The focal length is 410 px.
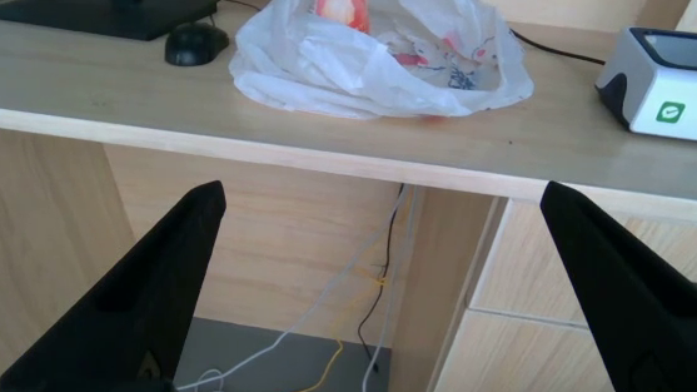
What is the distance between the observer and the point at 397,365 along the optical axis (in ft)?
2.810

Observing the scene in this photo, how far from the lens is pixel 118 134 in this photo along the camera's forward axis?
1.074 feet

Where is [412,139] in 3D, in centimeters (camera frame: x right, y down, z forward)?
(5.0, -4.4, 32.9)

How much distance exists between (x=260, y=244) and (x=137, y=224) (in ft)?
1.058

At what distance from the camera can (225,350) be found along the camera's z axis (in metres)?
1.111

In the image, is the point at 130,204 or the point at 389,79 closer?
the point at 389,79

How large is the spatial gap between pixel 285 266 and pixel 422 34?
0.690 m

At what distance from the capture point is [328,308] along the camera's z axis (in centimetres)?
107.4

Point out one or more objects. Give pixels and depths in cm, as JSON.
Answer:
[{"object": "bag", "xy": [382, 53], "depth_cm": 27.6}]

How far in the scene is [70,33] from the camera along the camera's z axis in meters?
0.468

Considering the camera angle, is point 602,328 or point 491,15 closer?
point 602,328

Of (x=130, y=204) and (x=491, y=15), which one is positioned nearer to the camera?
(x=491, y=15)

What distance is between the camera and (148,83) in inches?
14.99

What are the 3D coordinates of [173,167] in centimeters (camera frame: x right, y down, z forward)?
(-38.5, -6.1, 89.5)

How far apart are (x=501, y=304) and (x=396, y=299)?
661 mm

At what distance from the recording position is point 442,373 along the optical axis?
44.0cm

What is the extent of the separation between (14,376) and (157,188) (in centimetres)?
96.0

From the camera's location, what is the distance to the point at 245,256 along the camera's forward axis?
1.017m
